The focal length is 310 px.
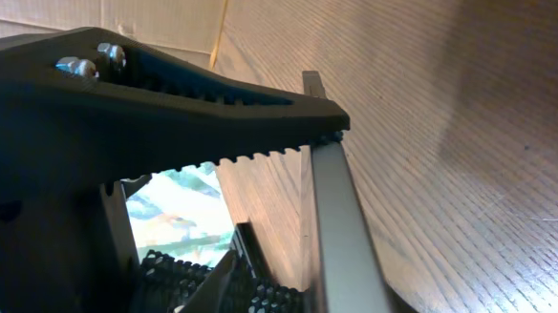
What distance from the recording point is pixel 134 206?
2.846 ft

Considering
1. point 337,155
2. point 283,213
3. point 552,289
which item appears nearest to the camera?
point 337,155

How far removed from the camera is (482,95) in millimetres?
176

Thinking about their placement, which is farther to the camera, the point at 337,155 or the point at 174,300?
the point at 174,300

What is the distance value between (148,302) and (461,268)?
0.172 metres

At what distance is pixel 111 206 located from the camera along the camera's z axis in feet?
0.347

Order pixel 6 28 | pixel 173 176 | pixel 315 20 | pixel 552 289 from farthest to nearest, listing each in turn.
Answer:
pixel 173 176 > pixel 6 28 > pixel 315 20 > pixel 552 289

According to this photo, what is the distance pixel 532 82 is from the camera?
15.5 centimetres

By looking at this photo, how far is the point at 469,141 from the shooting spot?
18.2cm

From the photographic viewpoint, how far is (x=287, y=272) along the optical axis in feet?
0.264

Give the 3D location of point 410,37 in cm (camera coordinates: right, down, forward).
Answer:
(9.4, -8.5, 22.1)

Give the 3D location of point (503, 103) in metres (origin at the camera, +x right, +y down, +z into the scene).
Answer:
(0.121, -0.029, 0.166)

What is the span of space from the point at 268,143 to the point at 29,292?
0.058 meters

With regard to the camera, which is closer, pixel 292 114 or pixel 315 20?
pixel 292 114

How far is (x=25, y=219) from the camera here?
0.062m

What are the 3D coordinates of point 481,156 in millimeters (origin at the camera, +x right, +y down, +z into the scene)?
(115, 0, 176)

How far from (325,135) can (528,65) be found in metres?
0.144

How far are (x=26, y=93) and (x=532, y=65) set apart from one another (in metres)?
0.201

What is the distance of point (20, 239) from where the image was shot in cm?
6.0

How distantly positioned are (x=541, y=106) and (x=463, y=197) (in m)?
0.062

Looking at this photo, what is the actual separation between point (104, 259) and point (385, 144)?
7.94 inches

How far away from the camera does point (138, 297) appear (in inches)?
4.92

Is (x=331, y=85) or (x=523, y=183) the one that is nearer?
(x=523, y=183)
